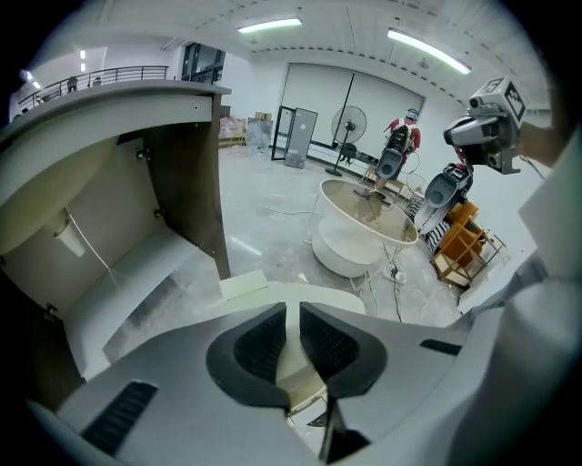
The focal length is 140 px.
Along the viewing direction, how far away is point (212,267)?
It's 0.71 m away.
So how far away from us is point (220,166) in this picture?
It's about 1.88 m away.
Quick check: how far is point (178,223) from point (243,131)?
Somewhere around 4.29 m.
Point (384,143) and point (282,171): which is further from the camera?
Point (384,143) is more distant.
